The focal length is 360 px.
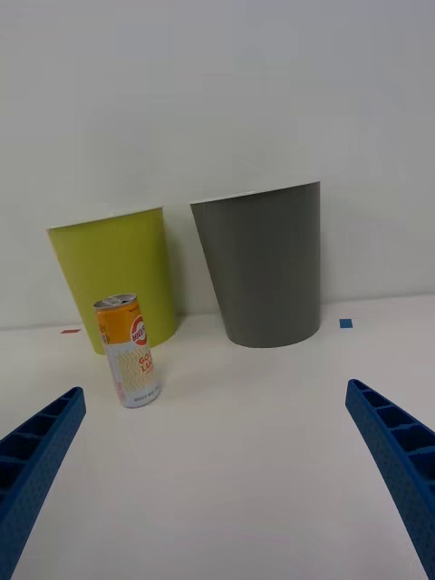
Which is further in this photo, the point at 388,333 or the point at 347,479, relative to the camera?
the point at 388,333

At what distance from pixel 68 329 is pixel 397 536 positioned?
0.71m

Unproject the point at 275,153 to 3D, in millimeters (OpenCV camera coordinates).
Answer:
(103, -238, 613)

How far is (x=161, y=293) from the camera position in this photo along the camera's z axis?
617mm

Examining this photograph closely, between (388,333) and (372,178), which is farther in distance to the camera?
(372,178)

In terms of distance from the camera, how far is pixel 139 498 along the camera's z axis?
0.30 meters

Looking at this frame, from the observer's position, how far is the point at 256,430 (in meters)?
0.36

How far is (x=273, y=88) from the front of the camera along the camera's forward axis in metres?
0.58

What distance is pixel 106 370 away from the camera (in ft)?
1.82

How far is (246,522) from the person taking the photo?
10.35 inches

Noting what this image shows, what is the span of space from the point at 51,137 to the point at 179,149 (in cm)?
25.5

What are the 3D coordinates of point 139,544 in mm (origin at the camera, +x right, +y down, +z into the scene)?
(-57, 188, 260)

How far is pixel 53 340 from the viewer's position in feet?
2.39

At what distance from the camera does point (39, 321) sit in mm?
832

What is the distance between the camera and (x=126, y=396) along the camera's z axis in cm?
43.1

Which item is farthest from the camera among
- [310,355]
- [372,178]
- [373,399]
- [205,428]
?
[372,178]

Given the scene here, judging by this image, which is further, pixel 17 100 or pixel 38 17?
pixel 17 100

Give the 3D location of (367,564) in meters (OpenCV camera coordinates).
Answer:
(0.095, 0.172, 0.222)

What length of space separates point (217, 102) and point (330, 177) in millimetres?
230

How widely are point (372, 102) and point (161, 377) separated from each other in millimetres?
535

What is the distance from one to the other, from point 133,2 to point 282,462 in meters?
0.70

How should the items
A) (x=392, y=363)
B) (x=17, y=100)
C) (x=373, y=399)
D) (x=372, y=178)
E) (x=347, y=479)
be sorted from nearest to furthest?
(x=373, y=399) → (x=347, y=479) → (x=392, y=363) → (x=372, y=178) → (x=17, y=100)

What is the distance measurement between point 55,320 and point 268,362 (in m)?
0.56
